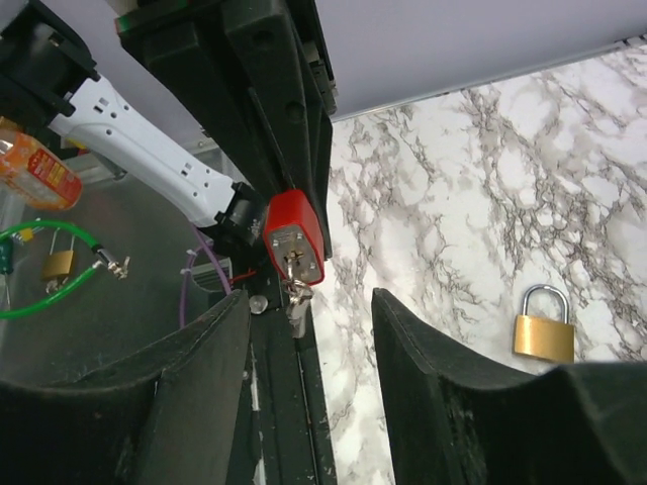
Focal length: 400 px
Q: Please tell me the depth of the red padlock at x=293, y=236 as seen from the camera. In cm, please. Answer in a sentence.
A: The red padlock at x=293, y=236 lies at roughly 16.0 centimeters from the camera.
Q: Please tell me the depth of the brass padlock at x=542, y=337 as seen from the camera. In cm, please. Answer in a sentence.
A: The brass padlock at x=542, y=337 lies at roughly 48.5 centimeters from the camera.
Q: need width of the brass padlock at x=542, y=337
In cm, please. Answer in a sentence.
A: The estimated width of the brass padlock at x=542, y=337 is 6.2 centimeters.
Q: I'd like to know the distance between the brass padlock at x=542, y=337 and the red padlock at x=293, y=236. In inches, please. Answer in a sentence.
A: A string stretched from the brass padlock at x=542, y=337 to the red padlock at x=293, y=236 would measure 17.5 inches.
